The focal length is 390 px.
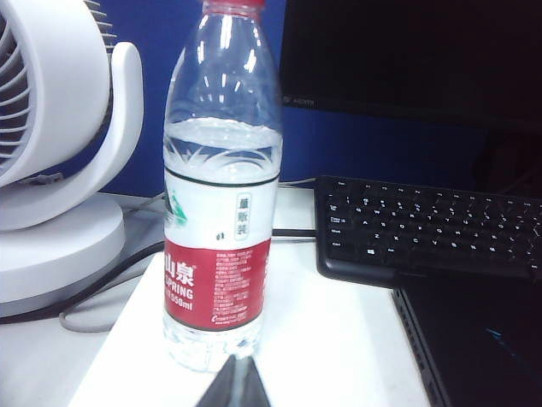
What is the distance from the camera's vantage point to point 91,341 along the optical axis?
31.4cm

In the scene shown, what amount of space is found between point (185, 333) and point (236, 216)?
0.081m

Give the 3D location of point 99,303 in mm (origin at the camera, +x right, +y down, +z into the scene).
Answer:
(-154, 90, 353)

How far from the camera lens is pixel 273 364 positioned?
0.836 ft

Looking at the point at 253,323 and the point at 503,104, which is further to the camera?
the point at 503,104

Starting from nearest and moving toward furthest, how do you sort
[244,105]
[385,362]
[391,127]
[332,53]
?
1. [244,105]
2. [385,362]
3. [332,53]
4. [391,127]

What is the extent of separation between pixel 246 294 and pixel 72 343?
177 mm

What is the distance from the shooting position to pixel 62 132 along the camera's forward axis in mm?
311

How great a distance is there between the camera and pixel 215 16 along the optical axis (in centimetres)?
18.1

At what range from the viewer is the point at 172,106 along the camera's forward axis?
190 millimetres

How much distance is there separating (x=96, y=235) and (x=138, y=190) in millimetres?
219

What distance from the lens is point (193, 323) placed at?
0.223 m

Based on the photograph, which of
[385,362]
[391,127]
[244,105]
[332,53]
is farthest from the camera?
[391,127]

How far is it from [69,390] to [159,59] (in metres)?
0.392

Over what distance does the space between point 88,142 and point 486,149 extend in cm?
44.8

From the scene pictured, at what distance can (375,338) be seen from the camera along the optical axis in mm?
287

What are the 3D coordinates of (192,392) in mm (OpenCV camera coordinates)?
(-45, 109, 225)

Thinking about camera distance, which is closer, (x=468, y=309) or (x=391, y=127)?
(x=468, y=309)

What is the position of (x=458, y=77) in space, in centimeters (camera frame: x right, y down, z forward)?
(18.5, -12.5, 38.3)

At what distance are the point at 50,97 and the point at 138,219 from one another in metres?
0.247

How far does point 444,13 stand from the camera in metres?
0.359

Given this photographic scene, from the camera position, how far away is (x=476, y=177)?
1.640 ft

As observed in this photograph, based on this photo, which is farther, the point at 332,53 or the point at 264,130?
the point at 332,53
